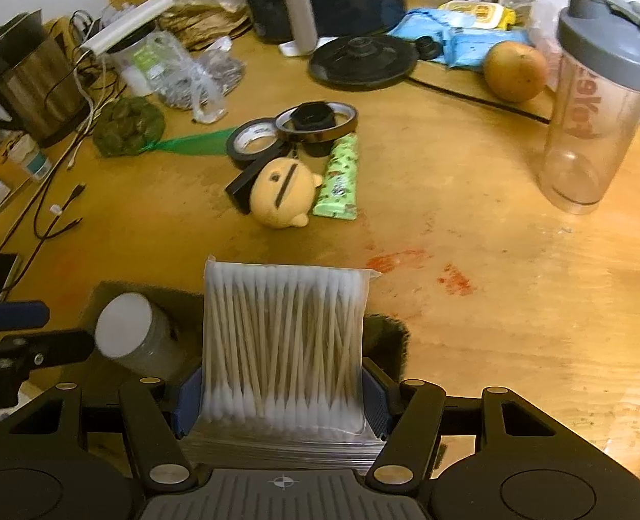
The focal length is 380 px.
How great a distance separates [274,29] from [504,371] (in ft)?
1.831

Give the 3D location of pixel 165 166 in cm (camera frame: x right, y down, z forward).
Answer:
(-18.8, -11.7, 43.7)

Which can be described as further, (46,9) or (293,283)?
(46,9)

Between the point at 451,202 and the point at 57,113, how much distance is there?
0.676m

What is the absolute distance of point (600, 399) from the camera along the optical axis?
21.6 centimetres

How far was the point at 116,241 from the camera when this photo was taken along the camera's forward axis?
386 mm

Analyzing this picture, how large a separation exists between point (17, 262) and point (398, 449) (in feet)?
1.801

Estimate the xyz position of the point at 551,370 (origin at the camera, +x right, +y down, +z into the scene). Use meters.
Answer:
(0.173, 0.078, 0.238)

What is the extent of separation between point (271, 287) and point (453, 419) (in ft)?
0.243

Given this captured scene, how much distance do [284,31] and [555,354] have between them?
55.3cm

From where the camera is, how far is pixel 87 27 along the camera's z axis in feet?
2.330

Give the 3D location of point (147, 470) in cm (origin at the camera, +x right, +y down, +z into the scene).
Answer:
(-2.9, 3.6, 5.3)

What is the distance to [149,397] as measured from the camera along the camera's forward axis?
7.9cm

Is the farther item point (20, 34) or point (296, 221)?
point (20, 34)

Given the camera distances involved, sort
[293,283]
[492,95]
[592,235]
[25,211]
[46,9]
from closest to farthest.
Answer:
[293,283], [592,235], [492,95], [25,211], [46,9]

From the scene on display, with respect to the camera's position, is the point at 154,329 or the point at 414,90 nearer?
the point at 154,329

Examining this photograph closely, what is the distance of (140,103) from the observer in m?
0.477

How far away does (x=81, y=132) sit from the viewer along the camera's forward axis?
55.5 centimetres

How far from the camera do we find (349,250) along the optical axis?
0.323m

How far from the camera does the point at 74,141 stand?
54.3cm

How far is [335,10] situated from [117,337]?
51.1 cm

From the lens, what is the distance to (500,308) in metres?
0.271

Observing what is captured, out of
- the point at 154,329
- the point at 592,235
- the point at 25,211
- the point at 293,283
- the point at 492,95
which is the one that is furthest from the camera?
the point at 25,211
